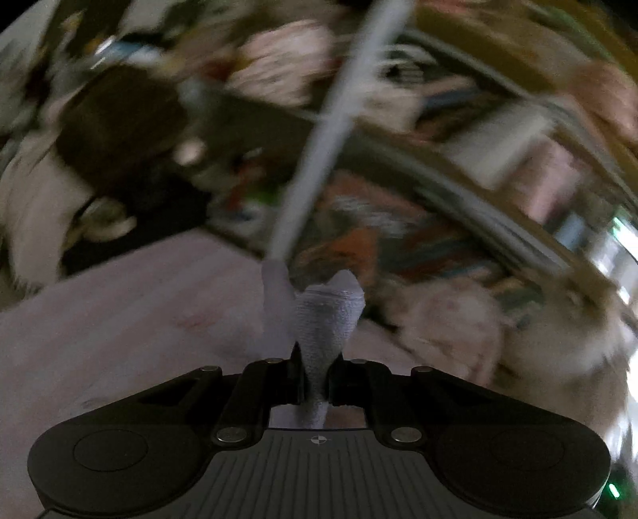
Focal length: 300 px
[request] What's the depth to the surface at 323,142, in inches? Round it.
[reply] 20 in.
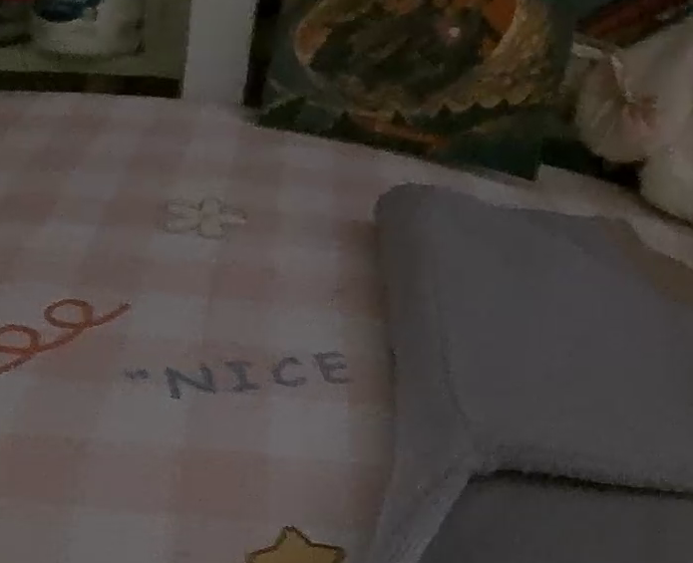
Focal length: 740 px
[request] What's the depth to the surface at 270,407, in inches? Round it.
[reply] 9 in.
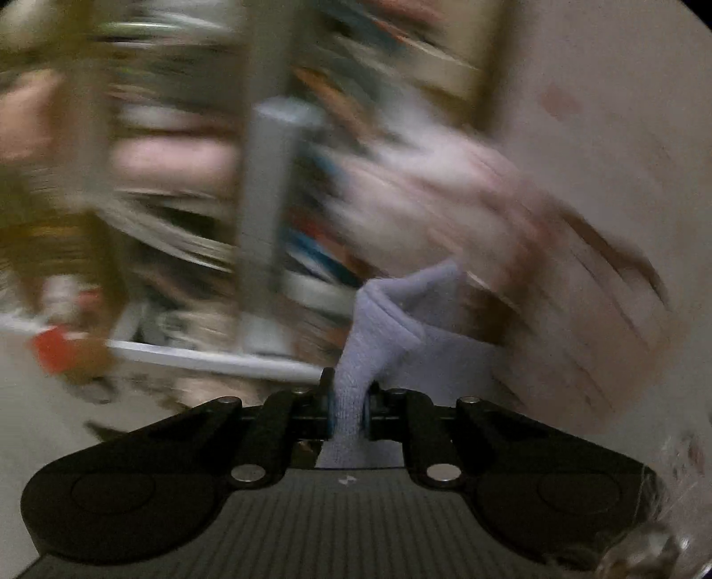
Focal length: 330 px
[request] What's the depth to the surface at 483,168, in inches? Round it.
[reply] 13 in.
